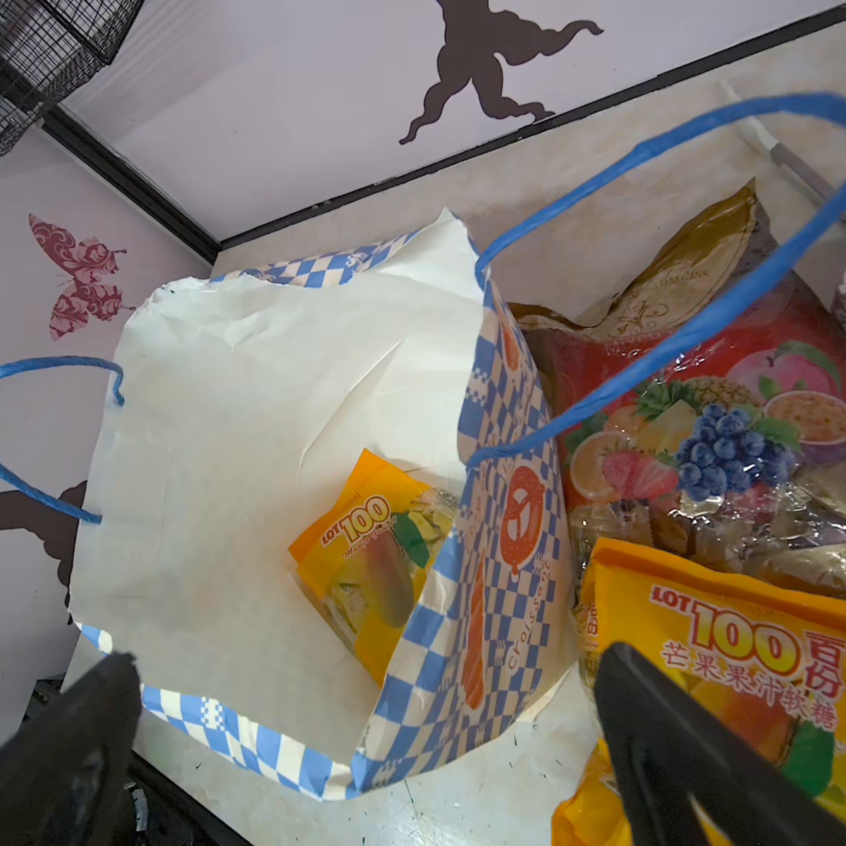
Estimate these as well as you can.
Input: Left/right offset of the small yellow packet seen at <369, 558> with respect to the end effector, in mm?
Output: right 6 millimeters
Input: Left/right offset of the large yellow packet seen at <749, 681> with respect to the end effector, in mm?
Output: right 172 millimeters
Input: Left/right offset of the paper bag seen at <280, 439> with respect to the end effector, in mm?
Output: left 75 millimeters
Input: Left/right offset of the red fruit packet seen at <735, 409> with respect to the end effector, in mm?
Output: right 223 millimeters
Input: how far ahead along the gripper direction is the small yellow packet seen at <369, 558>
[mm]
Output: approximately 236 millimeters
Input: I need the approach-axis distance from the fingertips to the large yellow packet seen at <749, 681>. [mm]
Output: approximately 72 millimeters
Input: In the robot's wrist image, does the tool tip move up or down to aim at the large yellow packet seen at <749, 681>?
Output: down
